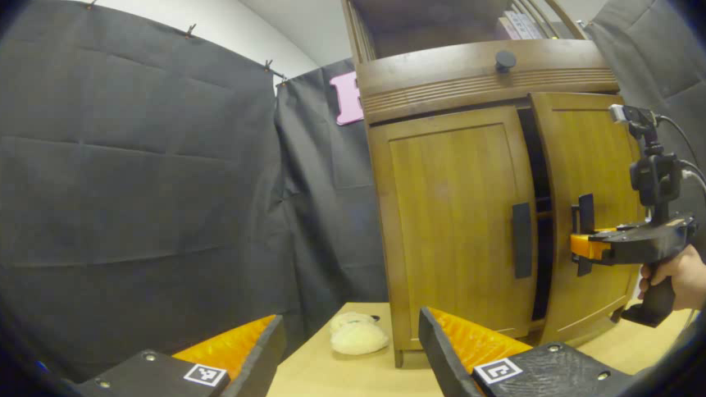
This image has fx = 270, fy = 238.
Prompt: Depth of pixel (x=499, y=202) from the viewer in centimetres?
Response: 30.6

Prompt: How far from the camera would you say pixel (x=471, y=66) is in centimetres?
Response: 30.3

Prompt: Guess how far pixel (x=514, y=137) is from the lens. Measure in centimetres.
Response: 29.4

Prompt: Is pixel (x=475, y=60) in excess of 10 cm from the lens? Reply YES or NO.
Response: YES

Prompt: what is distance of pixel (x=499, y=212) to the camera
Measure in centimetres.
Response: 30.5

